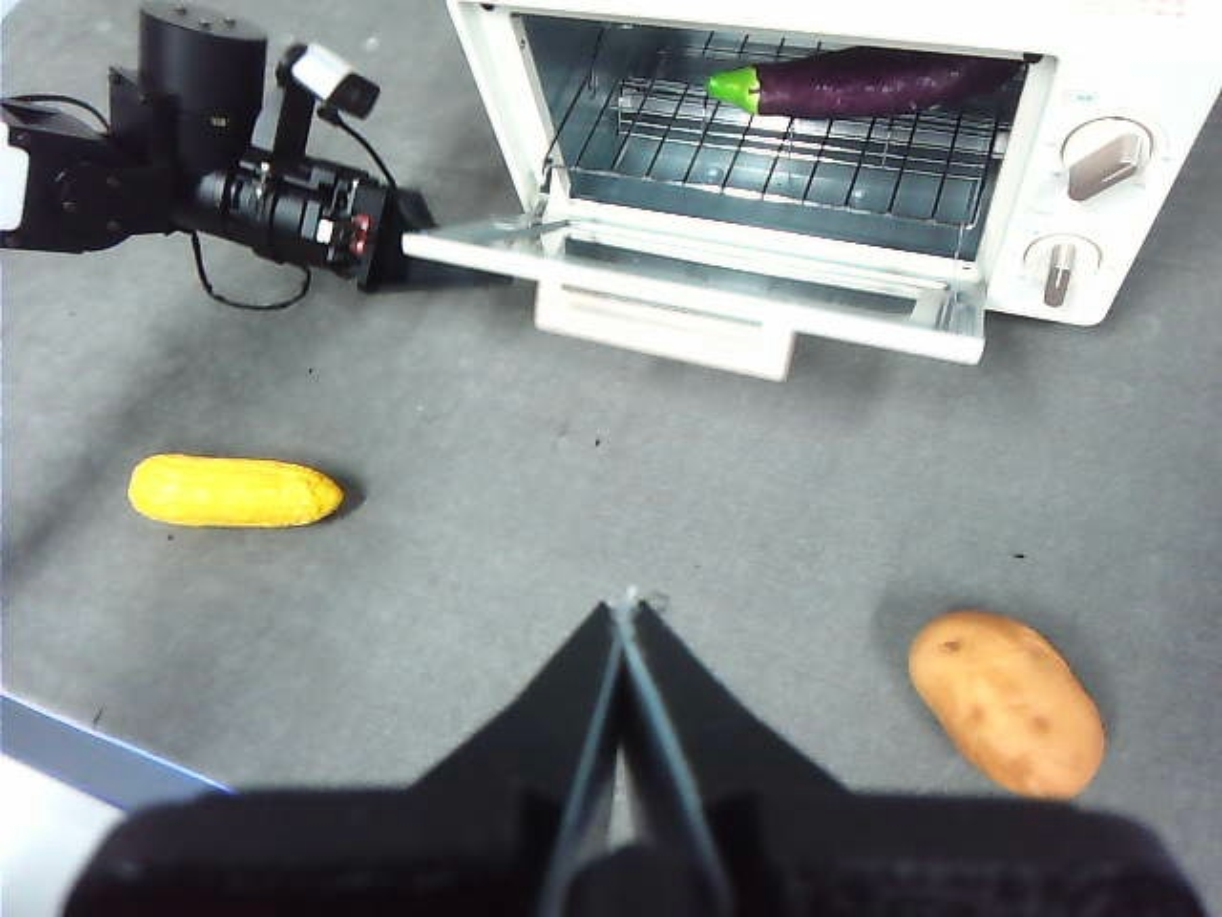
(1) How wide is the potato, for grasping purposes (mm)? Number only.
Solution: 62
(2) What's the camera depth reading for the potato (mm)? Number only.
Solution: 380
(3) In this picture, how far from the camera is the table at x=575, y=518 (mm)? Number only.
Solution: 515
